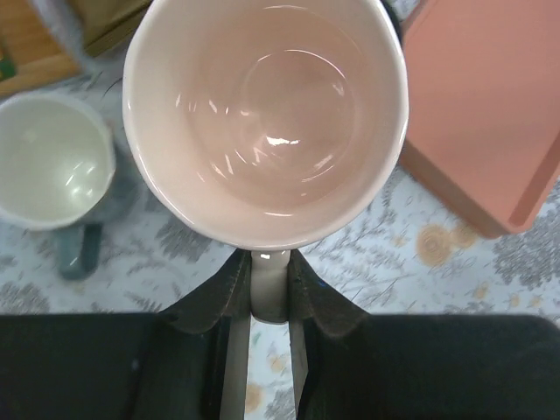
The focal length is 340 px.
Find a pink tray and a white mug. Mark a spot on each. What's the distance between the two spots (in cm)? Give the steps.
Pink tray: at (483, 144), depth ≈ 38.1 cm
White mug: at (168, 72), depth ≈ 11.0 cm
Offset in the image plane ≈ 27.1 cm
Depth offset = 38.1 - 11.0 = 27.1 cm
Total distance = √(offset in the image plane² + depth offset²) = √(27.1² + 27.1²) = 38.3 cm
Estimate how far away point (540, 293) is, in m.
0.398
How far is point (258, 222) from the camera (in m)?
0.116
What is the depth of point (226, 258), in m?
0.333
